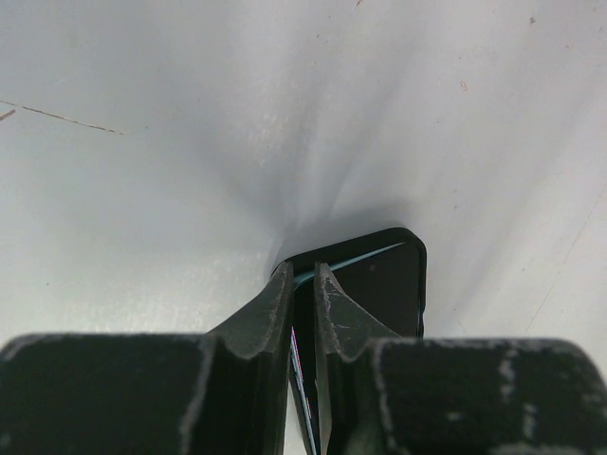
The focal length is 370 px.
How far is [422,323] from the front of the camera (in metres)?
0.20

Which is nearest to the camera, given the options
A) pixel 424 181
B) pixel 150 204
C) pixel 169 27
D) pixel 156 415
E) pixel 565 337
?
pixel 156 415

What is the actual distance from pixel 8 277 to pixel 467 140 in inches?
7.38

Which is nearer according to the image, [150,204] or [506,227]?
[150,204]

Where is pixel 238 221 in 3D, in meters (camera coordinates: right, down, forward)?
(-0.027, -0.002, 0.146)

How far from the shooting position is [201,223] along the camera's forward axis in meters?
0.14

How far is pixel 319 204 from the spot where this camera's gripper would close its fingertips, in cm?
2.8

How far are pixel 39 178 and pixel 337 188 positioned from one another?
10.4cm

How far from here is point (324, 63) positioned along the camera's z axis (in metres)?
0.13

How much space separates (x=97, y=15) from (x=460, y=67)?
0.419ft

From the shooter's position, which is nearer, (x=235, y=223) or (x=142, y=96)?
(x=142, y=96)

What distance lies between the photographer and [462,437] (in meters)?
0.03

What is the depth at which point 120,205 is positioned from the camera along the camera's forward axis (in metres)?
0.13

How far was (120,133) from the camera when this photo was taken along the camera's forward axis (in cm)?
11.8

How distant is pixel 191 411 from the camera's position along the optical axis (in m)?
0.03

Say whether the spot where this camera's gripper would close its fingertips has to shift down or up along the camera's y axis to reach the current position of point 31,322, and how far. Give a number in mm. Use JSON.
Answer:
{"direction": "down", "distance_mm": 19}

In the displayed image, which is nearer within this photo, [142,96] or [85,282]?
[142,96]

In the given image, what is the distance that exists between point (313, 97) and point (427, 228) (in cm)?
8.8

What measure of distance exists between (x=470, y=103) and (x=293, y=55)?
8.0 cm

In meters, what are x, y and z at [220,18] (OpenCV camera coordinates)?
(-0.026, -0.063, 0.113)

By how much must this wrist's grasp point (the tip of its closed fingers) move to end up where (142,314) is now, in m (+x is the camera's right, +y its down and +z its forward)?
(-0.065, 0.019, 0.002)

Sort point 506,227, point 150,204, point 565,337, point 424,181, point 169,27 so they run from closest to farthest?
point 169,27, point 150,204, point 424,181, point 506,227, point 565,337

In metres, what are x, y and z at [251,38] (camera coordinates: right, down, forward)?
(-0.017, -0.060, 0.118)

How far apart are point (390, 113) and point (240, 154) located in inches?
2.40

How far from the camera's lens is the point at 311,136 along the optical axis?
14.0 cm

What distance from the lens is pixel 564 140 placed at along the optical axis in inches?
7.21

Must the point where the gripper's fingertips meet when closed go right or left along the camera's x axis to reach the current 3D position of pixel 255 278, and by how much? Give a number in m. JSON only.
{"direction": "left", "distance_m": 0.020}
